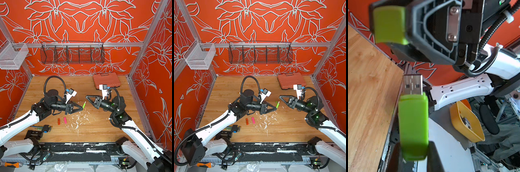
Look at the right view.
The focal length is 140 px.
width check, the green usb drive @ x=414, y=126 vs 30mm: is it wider No.
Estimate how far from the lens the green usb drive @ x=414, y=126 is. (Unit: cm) 8.8cm.
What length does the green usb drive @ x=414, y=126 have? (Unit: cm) 5.4cm.
